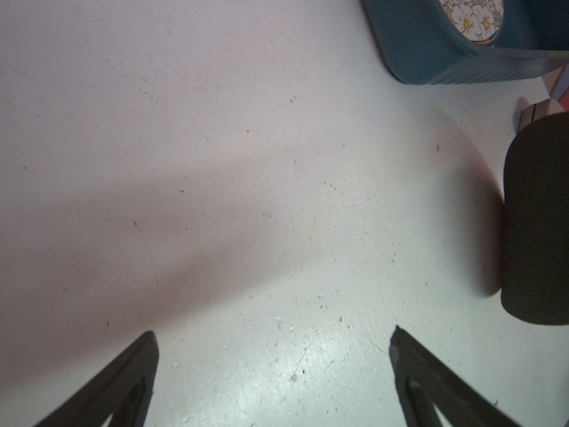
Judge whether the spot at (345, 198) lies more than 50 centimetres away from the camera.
No.
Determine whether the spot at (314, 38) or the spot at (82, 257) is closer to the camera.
spot at (82, 257)
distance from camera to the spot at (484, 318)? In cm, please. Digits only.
26.7
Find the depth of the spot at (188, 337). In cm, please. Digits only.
15.5
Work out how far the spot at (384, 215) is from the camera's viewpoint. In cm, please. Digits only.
23.8
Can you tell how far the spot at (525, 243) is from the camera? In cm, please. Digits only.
25.9
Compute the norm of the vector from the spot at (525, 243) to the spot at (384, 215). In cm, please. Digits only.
15.2
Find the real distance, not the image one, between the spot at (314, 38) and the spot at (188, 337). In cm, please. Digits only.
27.3
